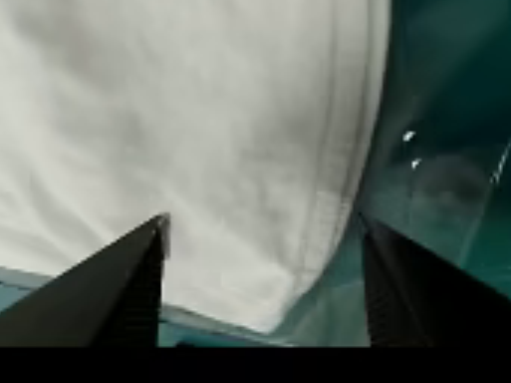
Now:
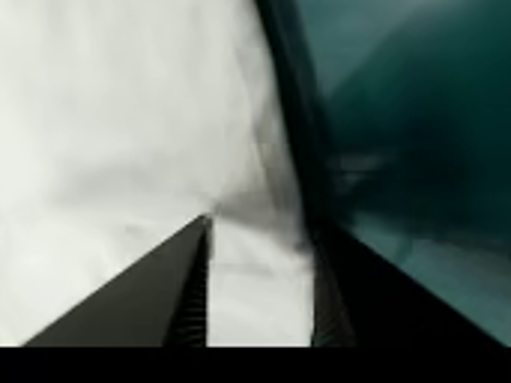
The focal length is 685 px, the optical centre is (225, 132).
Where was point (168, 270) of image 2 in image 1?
on the gripper
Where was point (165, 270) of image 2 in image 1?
on the gripper
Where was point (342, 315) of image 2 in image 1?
on the gripper
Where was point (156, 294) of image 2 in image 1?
on the gripper
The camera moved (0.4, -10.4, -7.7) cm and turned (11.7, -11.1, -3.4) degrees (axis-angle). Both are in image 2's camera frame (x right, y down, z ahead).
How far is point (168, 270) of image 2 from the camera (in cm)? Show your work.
In image 1: it moves with the camera, so can't triangulate
Depth by eye ≈ 13.3 cm
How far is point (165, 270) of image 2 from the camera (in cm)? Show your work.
In image 1: it moves with the camera, so can't triangulate
Depth by eye ≈ 13.3 cm
